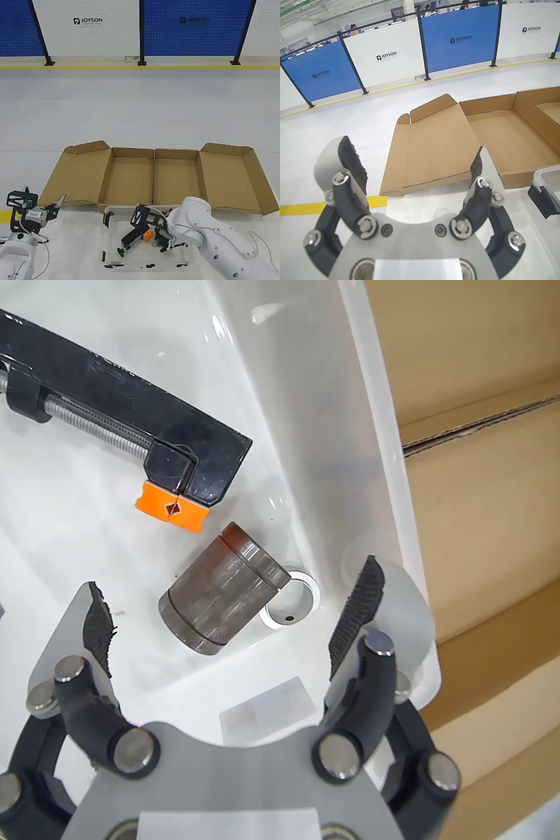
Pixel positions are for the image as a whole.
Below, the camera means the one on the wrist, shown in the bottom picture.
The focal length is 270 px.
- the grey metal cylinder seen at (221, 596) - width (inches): 1.9
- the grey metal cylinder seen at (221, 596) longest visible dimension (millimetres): 70
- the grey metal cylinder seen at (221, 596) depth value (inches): 6.0
